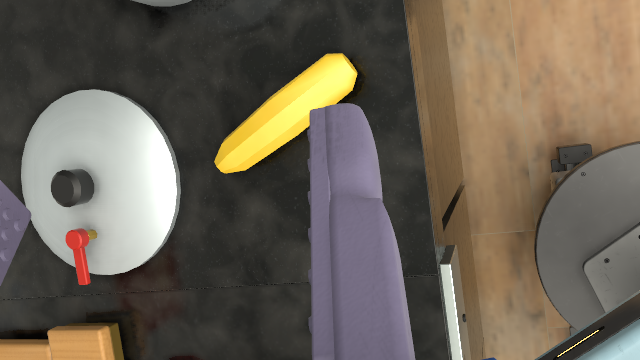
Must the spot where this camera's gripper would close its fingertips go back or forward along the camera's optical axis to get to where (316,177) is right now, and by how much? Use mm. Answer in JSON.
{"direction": "back", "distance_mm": 20}

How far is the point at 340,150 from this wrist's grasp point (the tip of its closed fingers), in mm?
18

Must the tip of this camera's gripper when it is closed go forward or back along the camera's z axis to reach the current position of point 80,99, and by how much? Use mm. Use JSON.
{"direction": "forward", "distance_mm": 495}

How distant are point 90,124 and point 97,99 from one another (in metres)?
0.029

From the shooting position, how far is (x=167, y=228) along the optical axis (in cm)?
60.3

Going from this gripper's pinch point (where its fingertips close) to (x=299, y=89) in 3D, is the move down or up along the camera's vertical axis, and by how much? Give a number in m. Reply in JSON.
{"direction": "up", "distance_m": 0.074}

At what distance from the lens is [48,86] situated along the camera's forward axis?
2.103 feet

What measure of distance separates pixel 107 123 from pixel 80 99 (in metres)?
0.050

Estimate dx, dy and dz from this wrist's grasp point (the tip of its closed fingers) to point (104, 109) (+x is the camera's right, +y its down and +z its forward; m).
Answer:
(-0.233, -0.068, 0.481)

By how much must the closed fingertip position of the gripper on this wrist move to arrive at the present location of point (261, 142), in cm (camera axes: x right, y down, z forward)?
(-5.4, -2.6, 40.5)

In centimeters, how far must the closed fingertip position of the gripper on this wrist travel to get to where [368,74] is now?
42.1

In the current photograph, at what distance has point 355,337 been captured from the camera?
0.075 metres

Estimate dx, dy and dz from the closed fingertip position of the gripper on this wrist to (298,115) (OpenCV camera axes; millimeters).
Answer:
(-19, -51, 392)

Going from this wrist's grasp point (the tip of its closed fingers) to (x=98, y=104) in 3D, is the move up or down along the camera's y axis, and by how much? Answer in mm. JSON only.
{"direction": "up", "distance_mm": 74}

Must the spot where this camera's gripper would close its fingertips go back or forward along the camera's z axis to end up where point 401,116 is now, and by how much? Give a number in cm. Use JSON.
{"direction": "forward", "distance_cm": 40.3}

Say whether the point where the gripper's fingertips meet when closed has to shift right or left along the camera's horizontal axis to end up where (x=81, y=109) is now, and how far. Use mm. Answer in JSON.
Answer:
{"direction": "left", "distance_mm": 261}

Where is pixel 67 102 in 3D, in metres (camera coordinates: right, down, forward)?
(-0.283, -0.087, 0.619)

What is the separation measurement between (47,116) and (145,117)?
0.127m

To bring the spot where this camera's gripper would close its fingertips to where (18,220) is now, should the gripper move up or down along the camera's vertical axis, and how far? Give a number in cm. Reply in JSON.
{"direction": "down", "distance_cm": 1.9}

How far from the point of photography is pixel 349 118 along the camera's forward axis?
0.107m
